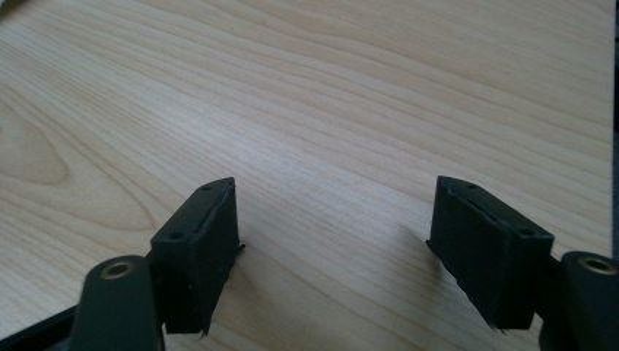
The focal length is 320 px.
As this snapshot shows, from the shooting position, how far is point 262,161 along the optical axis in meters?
0.125

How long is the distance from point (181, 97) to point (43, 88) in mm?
61

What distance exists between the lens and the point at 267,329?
0.095 meters

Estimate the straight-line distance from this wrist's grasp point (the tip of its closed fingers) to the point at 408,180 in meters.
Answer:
0.032

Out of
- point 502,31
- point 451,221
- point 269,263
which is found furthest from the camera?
point 502,31

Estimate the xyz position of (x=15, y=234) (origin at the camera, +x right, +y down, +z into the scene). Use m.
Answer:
(-0.098, 0.020, 0.106)

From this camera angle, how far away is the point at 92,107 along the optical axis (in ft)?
0.442

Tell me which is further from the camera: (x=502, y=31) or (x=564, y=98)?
(x=502, y=31)

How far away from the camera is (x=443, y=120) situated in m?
0.141

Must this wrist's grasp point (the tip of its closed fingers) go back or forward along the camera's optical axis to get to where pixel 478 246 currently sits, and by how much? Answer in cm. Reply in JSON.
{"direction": "back", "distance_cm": 4.0}

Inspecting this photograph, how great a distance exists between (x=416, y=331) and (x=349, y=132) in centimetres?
7.8

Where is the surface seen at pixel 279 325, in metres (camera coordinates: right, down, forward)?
(-0.009, 0.045, 0.096)

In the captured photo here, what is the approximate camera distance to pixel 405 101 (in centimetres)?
14.5

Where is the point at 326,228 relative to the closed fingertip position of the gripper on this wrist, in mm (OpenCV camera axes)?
(-3, 12, -1)

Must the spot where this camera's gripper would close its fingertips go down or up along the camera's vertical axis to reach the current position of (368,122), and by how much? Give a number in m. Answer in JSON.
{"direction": "up", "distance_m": 0.030}

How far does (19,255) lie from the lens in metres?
0.102

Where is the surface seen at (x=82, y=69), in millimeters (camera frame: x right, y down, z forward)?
(-105, -49, 146)

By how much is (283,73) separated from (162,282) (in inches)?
4.48

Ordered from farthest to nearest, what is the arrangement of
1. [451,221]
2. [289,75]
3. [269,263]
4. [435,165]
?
1. [289,75]
2. [435,165]
3. [269,263]
4. [451,221]

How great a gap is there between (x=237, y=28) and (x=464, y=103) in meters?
0.120

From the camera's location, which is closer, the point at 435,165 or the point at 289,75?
the point at 435,165

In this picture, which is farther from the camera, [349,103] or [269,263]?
[349,103]

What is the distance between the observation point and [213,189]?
83mm

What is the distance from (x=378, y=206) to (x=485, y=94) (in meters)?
0.084

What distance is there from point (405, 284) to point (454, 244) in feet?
0.096

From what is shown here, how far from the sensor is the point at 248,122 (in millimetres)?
135

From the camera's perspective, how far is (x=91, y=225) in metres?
0.108
